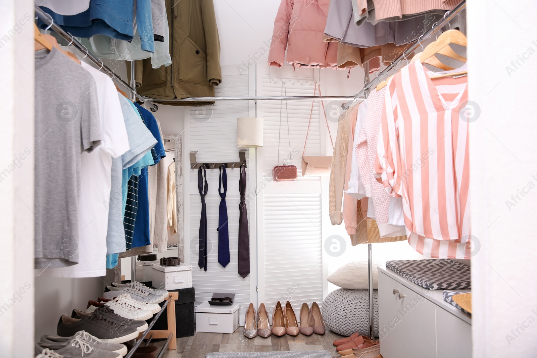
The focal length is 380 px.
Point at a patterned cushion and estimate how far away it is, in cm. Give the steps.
Pixel: (433, 272)
Edge pixels: (386, 266), (470, 280)
Span in pixels = √((470 − 386)² + (280 − 266)²) = 85 px
Physical span ≈ 34.2 cm
Distance from the camera = focal length × physical span ÷ span in pixels = 380 × 34.2 ÷ 85 = 152.9 cm
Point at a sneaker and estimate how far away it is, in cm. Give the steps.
Pixel: (96, 328)
Edge pixels: (58, 323), (137, 333)
Span in pixels = √((137 − 58)² + (333 − 323)²) = 80 px
Physical span ≈ 30.7 cm
Distance from the camera = focal length × physical span ÷ span in pixels = 380 × 30.7 ÷ 80 = 145.8 cm
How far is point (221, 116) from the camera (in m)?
2.530
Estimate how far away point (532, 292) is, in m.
0.814
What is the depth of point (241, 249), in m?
2.444
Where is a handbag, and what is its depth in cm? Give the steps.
Pixel: (284, 169)
Edge pixels: (283, 82), (285, 181)
Span in pixels = √((285 − 283)² + (181 − 82)²) = 99 px
Physical span ≈ 61.3 cm
Distance from the camera = focal length × physical span ÷ span in pixels = 380 × 61.3 ÷ 99 = 235.3 cm
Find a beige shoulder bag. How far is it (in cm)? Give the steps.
Pixel: (316, 160)
Edge pixels: (315, 82), (315, 175)
Span in pixels = 175 − 82 = 93 px
Physical span ≈ 57.1 cm
Distance from the camera = focal length × physical span ÷ span in pixels = 380 × 57.1 ÷ 93 = 233.3 cm
